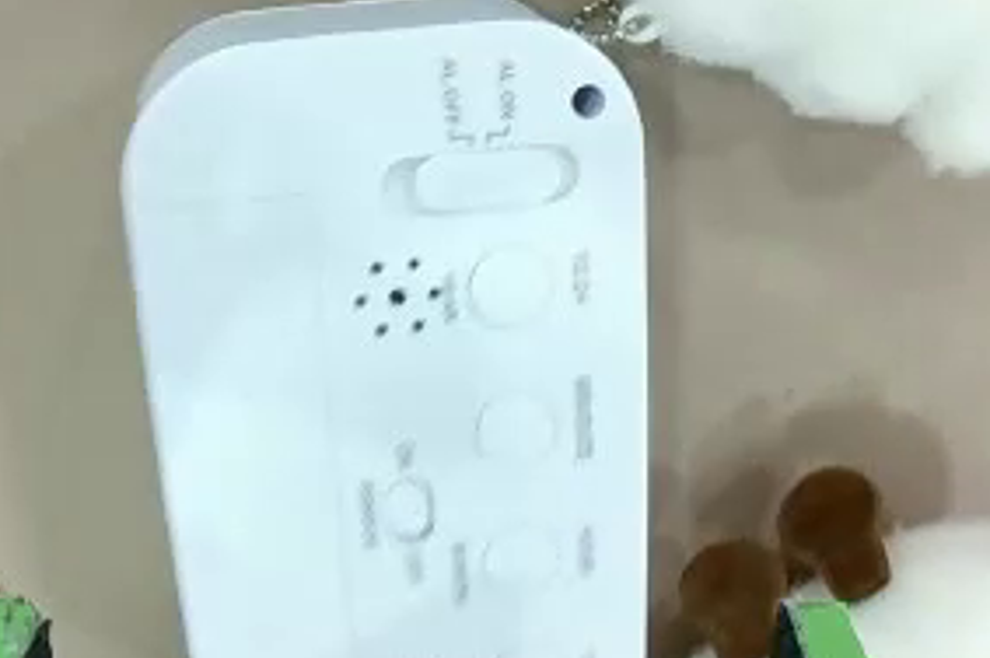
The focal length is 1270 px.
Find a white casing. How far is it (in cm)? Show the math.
Position in the image: (386, 222)
Edges: (157, 459), (645, 415)
Apparent size = sqrt((645 - 157)^2 + (459 - 415)^2) = 490 px
True size: about 6.8 cm
Depth = focal length * true size / apparent size = 1270 * 6.8 / 490 = 17.6 cm
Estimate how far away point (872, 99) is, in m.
0.181
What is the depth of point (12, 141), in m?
0.201
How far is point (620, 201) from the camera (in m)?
0.165
